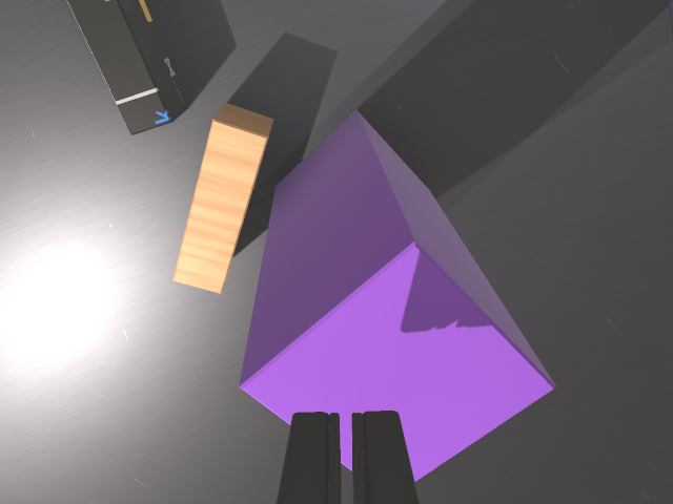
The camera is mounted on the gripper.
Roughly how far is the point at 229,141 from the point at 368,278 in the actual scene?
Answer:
approx. 5.3 in
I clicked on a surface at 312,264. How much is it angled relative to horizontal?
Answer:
approx. 90°
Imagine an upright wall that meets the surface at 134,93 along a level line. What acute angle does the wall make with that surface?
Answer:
approx. 90°
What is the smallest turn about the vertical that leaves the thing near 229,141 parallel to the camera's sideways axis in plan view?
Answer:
approx. 71°
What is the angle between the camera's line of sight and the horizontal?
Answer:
approx. 65°
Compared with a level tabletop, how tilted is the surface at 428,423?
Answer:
approx. 0°
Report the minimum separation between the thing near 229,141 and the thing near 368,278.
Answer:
approx. 0.4 in
